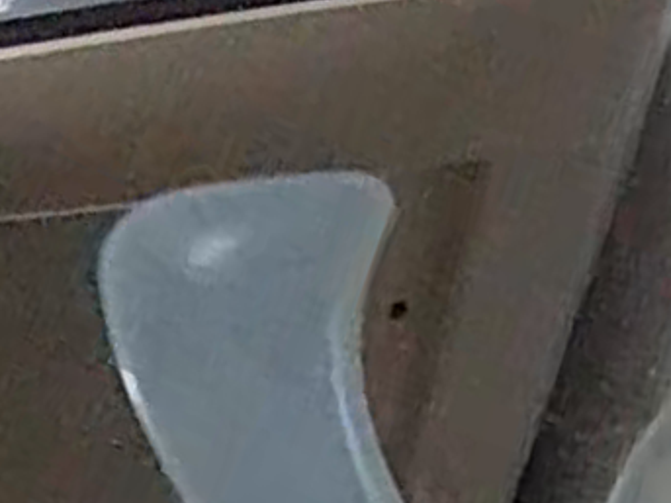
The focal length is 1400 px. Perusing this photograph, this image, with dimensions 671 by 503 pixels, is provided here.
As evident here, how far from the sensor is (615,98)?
0.640 meters

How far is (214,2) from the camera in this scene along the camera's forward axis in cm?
57.5

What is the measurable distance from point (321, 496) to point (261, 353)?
1.73 inches

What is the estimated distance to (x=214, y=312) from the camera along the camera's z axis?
40.0 centimetres

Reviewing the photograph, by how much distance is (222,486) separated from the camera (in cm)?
36.5

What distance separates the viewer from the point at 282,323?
40.8 cm

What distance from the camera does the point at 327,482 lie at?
1.257 ft

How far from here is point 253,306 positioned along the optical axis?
40.7 cm

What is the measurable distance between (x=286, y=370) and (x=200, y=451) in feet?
0.134

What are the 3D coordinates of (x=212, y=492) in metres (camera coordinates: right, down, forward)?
(-0.032, 0.061, 0.363)

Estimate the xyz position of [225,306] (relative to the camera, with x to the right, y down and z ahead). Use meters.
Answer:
(-0.032, 0.016, 0.403)

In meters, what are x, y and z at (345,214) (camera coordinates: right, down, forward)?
(0.003, -0.012, 0.439)

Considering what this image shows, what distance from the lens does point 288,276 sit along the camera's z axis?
418 millimetres

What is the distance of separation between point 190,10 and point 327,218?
0.173m

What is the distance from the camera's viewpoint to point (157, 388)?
37.5 centimetres
